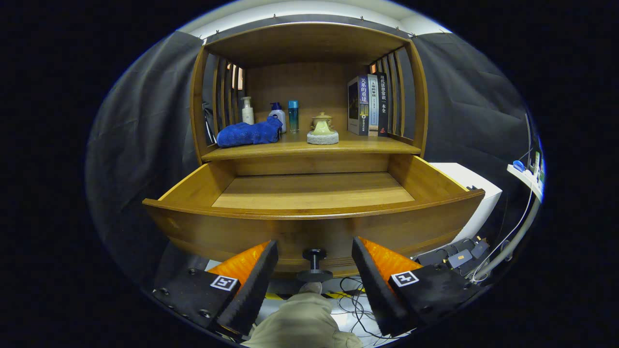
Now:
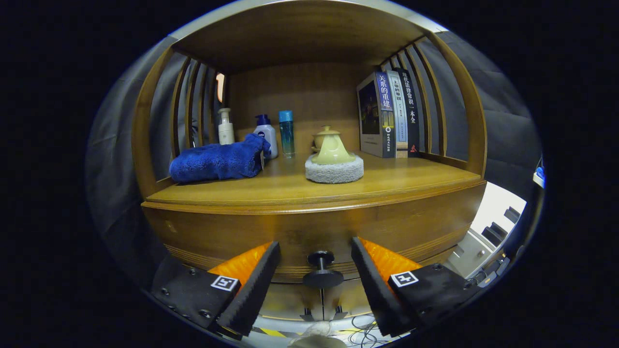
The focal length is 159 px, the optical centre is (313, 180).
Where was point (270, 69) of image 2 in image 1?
[280, 66]
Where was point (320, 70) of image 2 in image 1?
[320, 68]
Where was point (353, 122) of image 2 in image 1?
[343, 109]
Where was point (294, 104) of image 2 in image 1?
[299, 94]
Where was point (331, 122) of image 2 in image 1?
[326, 109]
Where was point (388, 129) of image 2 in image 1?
[363, 116]
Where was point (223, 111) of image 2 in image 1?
[246, 99]
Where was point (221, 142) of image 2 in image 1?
[245, 121]
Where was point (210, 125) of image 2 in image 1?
[236, 108]
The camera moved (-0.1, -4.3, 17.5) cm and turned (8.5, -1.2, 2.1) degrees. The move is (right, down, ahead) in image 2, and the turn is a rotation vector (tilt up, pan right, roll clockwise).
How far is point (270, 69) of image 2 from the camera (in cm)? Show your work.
Same point in image 1: (280, 66)
Lens distortion: too large to triangulate
Depth ≈ 37.7 cm
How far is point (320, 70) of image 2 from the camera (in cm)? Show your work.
Same point in image 1: (320, 68)
Lens distortion: too large to triangulate
Depth ≈ 38.9 cm
